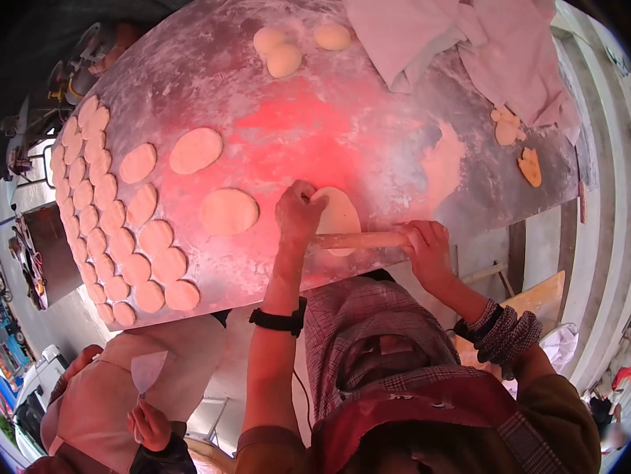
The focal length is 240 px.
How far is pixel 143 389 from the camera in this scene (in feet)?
1.20

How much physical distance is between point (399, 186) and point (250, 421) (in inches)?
17.50

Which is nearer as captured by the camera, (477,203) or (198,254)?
(477,203)

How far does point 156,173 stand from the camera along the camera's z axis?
1.502 feet

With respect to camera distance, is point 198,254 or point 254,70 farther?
point 198,254

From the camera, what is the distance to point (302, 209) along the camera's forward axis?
35.6 cm

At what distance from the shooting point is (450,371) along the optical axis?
0.24m

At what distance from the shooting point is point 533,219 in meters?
0.85

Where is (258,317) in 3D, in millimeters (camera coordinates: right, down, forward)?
(-78, 109, 311)

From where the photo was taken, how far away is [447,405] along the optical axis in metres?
0.17

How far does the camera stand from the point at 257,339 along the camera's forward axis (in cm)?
30.5

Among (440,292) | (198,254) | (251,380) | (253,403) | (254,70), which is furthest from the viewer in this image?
(198,254)

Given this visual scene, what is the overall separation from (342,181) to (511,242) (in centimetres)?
138.1

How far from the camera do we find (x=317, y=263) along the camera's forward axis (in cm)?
48.4

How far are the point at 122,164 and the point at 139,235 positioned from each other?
19.6 cm

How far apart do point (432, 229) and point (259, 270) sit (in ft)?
1.13

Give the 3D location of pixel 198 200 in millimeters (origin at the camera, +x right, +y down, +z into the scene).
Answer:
(-244, -79, 462)

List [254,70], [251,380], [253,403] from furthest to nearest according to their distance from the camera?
1. [254,70]
2. [251,380]
3. [253,403]

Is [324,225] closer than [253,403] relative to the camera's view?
No

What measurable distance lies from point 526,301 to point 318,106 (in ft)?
3.41

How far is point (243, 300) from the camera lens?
520mm

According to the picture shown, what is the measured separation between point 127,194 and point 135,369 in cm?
45.0

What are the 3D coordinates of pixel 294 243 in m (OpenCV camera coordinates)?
(-0.029, 0.009, 0.337)
